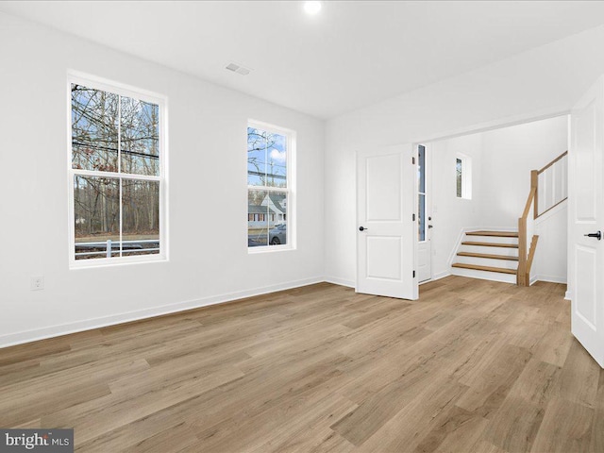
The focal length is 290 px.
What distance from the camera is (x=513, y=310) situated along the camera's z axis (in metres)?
3.43

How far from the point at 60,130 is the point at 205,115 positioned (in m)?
1.46

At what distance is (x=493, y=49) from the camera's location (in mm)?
2963

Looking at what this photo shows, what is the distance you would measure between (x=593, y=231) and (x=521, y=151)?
5.59 m

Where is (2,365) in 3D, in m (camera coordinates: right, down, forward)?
(-2.18, 1.01, 2.14)

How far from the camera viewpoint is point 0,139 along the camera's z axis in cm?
244

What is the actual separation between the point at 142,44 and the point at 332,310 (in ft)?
11.3

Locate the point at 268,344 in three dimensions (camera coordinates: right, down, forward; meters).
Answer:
(-0.29, 1.01, 2.51)

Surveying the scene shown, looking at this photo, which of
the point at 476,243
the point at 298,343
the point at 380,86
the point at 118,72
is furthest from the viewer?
the point at 476,243

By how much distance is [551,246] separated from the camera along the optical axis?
502 centimetres

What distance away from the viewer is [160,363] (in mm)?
2174

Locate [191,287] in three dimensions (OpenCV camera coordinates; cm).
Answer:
(-133, 73, 352)

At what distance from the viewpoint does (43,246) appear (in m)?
2.63

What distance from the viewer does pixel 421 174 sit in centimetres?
512

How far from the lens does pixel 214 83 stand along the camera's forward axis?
12.1ft

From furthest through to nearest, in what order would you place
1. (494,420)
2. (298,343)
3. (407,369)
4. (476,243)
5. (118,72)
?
(476,243) > (118,72) > (298,343) > (407,369) > (494,420)

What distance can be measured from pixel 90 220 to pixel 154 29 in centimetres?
192

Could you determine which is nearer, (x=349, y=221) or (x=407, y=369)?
(x=407, y=369)

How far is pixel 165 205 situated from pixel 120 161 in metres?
0.63

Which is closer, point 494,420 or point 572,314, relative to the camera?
point 494,420

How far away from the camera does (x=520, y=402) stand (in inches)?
67.1

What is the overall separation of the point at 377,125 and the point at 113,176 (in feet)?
11.4

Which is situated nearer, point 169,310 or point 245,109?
point 169,310
